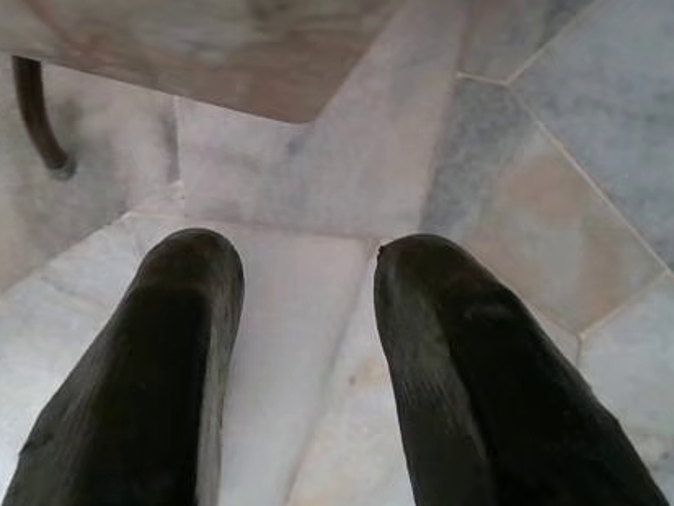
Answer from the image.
From the lens, pixel (33,190) is about 60.1 centimeters away.
From the lens, pixel (539,247) is about 67.8 centimeters away.
From the lens, pixel (258,208) is about 63.5 centimeters away.
From the lens, pixel (141,110) is about 61.1 centimeters away.
From the lens, pixel (503,10) is about 65.7 centimeters away.
